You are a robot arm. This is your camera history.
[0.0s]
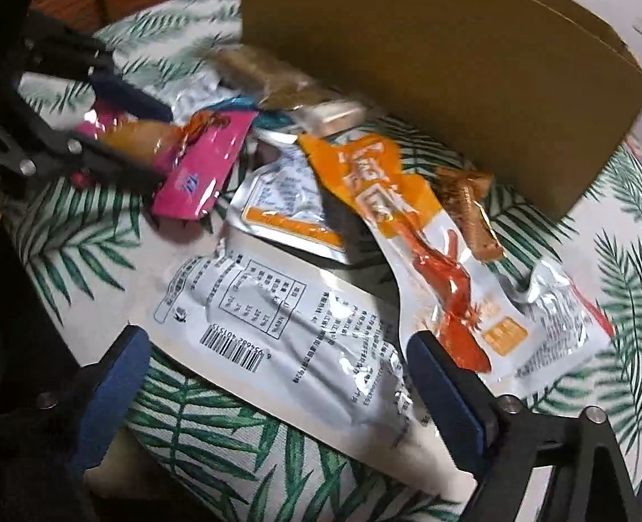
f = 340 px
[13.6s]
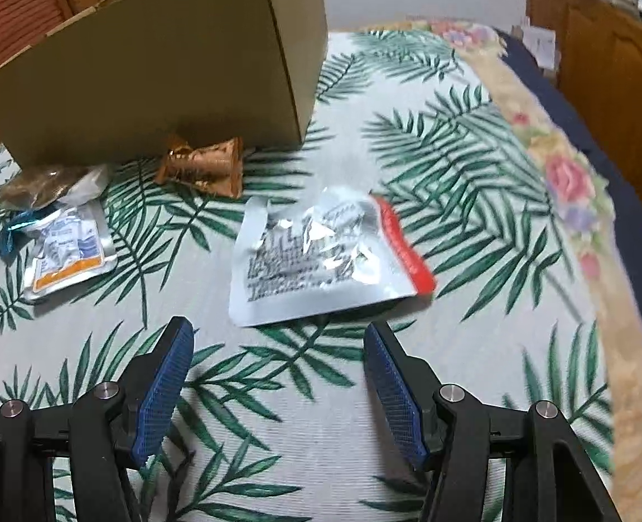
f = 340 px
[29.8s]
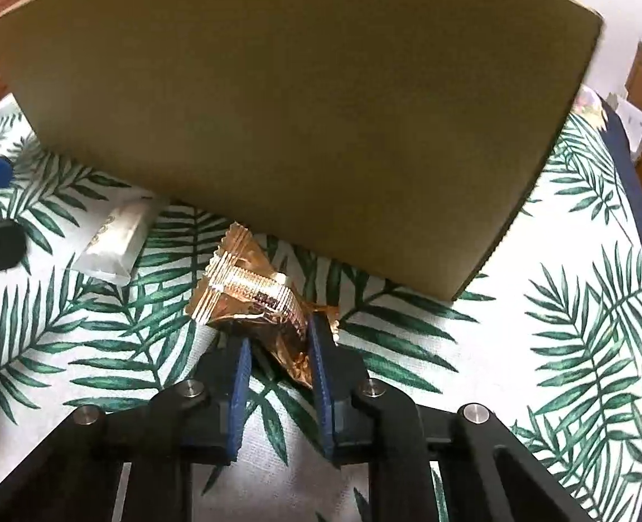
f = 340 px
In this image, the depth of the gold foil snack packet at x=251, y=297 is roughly 4.1 in.
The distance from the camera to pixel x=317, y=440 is 4.4 in.
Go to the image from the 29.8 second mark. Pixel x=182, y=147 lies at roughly 5.0 in from the camera.
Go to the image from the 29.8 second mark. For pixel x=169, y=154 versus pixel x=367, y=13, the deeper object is pixel x=169, y=154.
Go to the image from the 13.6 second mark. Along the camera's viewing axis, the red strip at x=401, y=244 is 6.0 in out.
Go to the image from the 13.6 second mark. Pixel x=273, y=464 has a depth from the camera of 4.3 in.
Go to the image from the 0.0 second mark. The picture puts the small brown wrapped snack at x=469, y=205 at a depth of 6.7 in.
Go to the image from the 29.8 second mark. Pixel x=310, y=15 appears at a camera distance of 2.5 in.
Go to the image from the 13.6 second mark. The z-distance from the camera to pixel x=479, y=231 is 6.2 in.
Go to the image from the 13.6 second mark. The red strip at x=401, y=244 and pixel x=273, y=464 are 4.2 in apart.
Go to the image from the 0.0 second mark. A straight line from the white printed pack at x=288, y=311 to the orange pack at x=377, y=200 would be 2.9 in long.
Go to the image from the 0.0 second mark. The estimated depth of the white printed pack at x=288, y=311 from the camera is 5.2 in.
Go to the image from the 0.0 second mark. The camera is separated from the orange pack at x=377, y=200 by 6.7 in.
